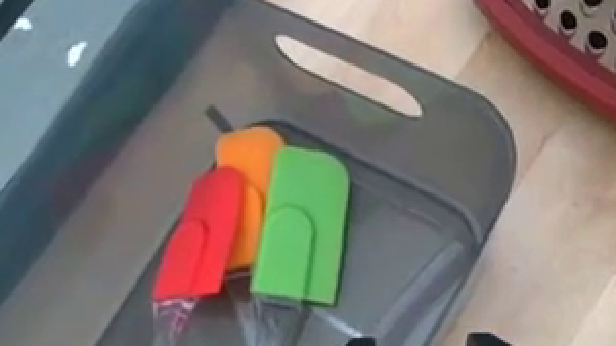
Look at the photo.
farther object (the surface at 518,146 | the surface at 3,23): the surface at 3,23
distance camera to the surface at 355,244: 26.0 cm
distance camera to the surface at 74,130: 28.4 cm
